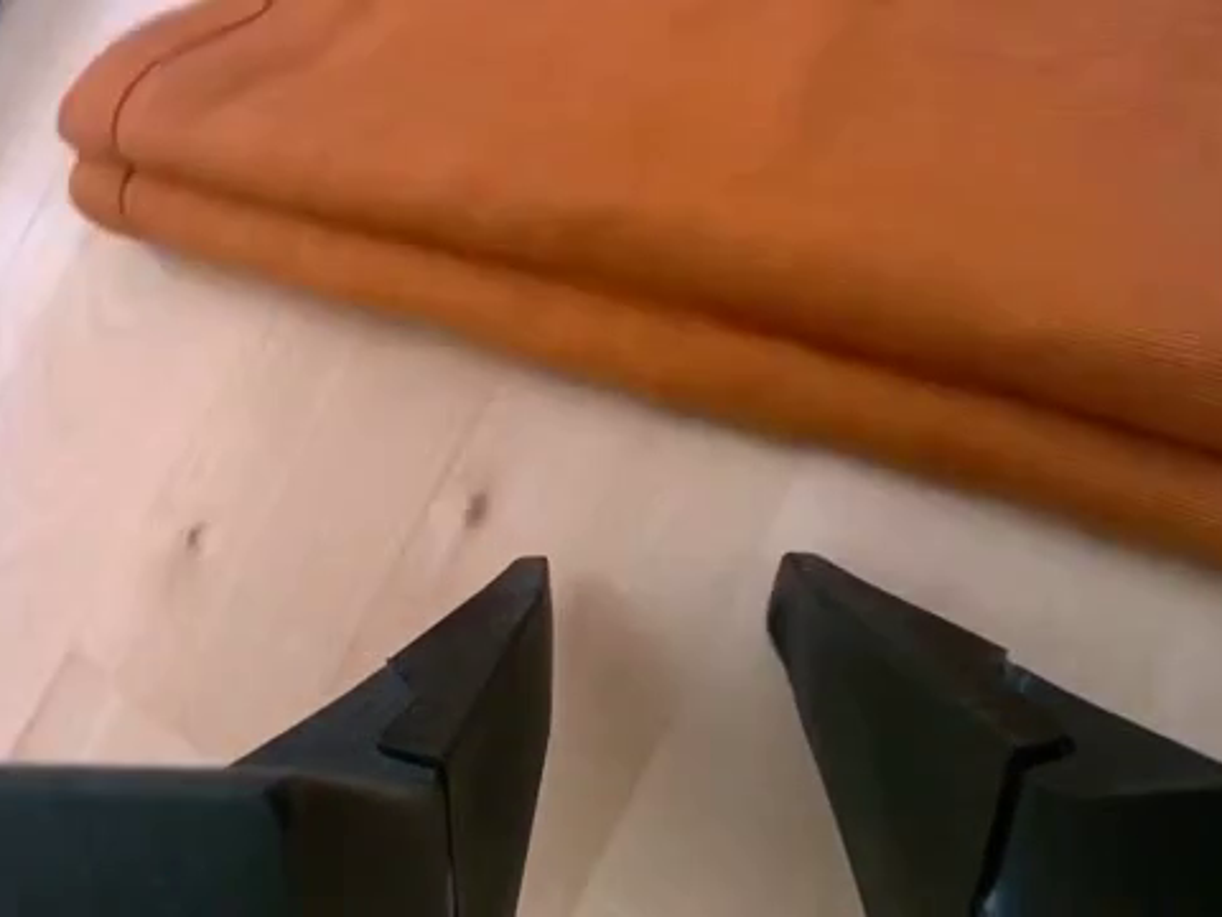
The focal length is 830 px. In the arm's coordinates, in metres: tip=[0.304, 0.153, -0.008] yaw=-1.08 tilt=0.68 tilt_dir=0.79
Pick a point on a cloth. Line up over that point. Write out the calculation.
Cloth: at (976, 240)
Where the gripper would land: (671, 609)
Gap right in the image ~ 0.041 m
Gap up in the image ~ 0.044 m
Image right, in the arm's axes = (cos(yaw), sin(yaw)) = (cos(-1.08), sin(-1.08)) = (0.471, -0.882)
Image up, in the arm's axes = (-sin(yaw), cos(yaw)) = (0.882, 0.471)
Move = gap right * image right + gap up * image up = 0.041 * (0.471, -0.882) + 0.044 * (0.882, 0.471) = (0.058, -0.015) m
Goal = tip + move = (0.304, 0.153) + (0.058, -0.015) = (0.362, 0.138) m
Length of the move = sqrt(0.058**2 + (-0.015)**2) = 0.060 m
Lined up to begin with (within 0.02 m)? 0.060 >= 0.02, so no
